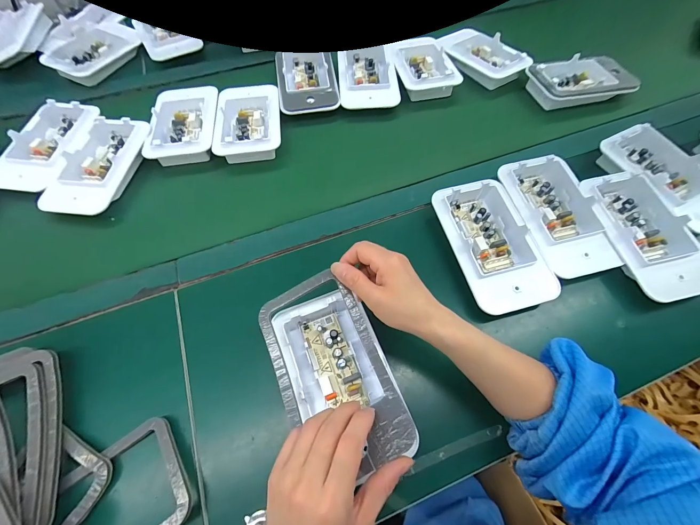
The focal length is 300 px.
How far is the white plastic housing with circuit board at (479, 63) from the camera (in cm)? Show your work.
Edge pixels: (454, 31), (515, 79)
Physical size ≈ 14.9 cm
Apparent size = √((515 - 454)² + (79 - 31)²) = 78 px
Depth = focal length · physical size / apparent size = 300 · 14.9 / 78 = 57.3 cm
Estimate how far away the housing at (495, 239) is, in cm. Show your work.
Edge pixels: (467, 183), (525, 309)
Physical size ≈ 17.1 cm
Apparent size = √((525 - 467)² + (309 - 183)²) = 139 px
Depth = focal length · physical size / apparent size = 300 · 17.1 / 139 = 36.9 cm
